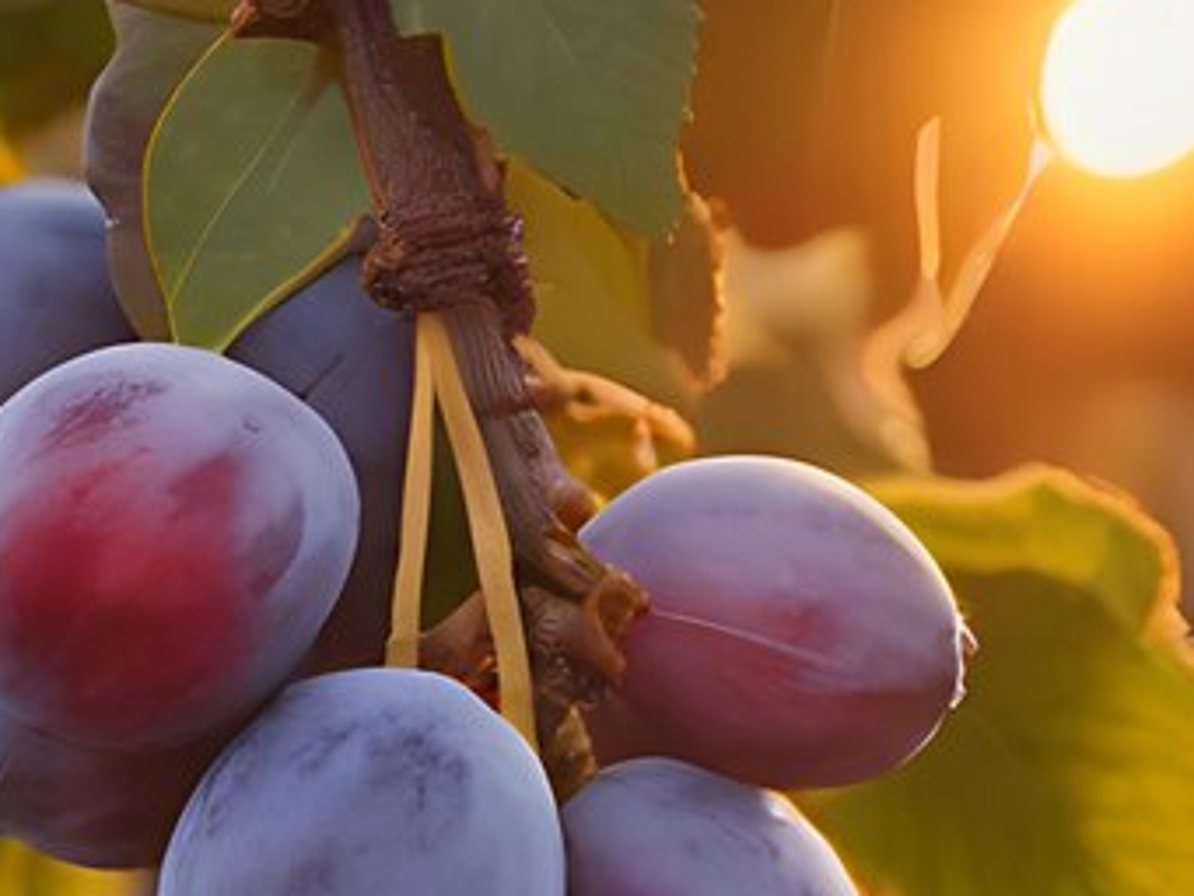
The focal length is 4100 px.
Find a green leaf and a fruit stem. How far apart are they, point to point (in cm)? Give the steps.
Green leaf: at (1066, 768), depth ≈ 44.3 cm
Fruit stem: at (414, 516), depth ≈ 37.1 cm
Difference in the image plane ≈ 7.3 cm
Depth difference = 44.3 − 37.1 = 7.2 cm
Total distance = √(difference in the image plane² + depth difference²) = √(7.3² + 7.2²) = 10.3 cm
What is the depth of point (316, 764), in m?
0.352
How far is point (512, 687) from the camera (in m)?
0.369
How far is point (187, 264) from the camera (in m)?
0.369
